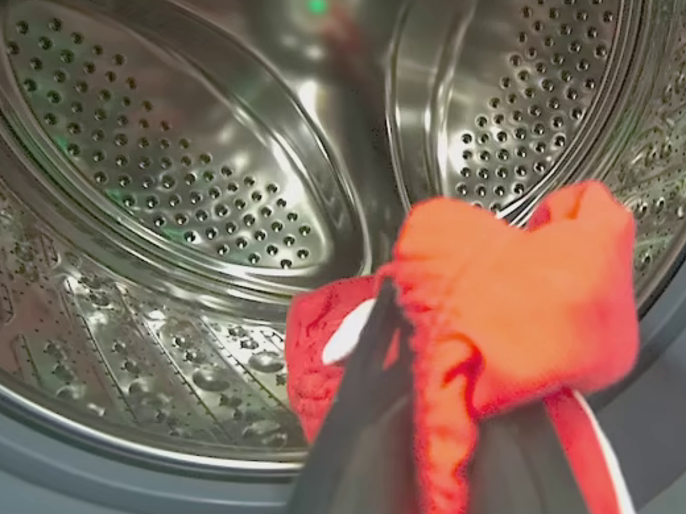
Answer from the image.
1. Looking at this photo, what's the depth of the steel drum at 165,103? Tell me briefly.
442 millimeters from the camera.
2. I want to know how far point 602,83 is from the camera. Tell me briefly.
About 385 millimeters from the camera.
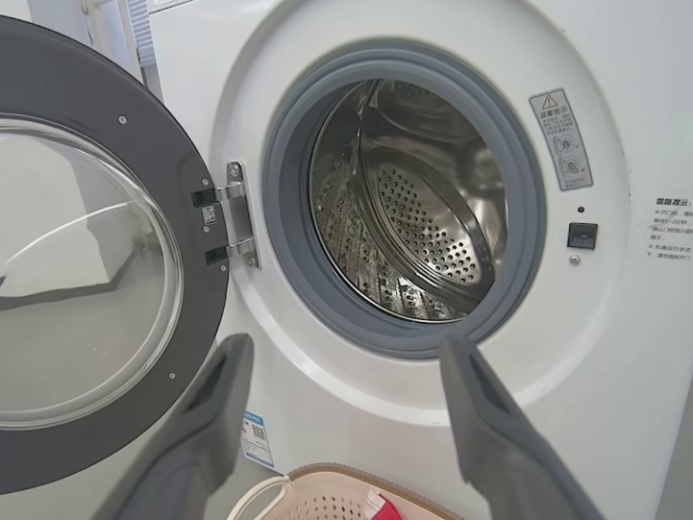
3. Looking at this photo, what's the depth of point 404,141? Tell me briefly.
763 millimeters from the camera.
4. I want to know how far point 590,155 is from the camera. Tell me briefly.
About 355 millimeters from the camera.
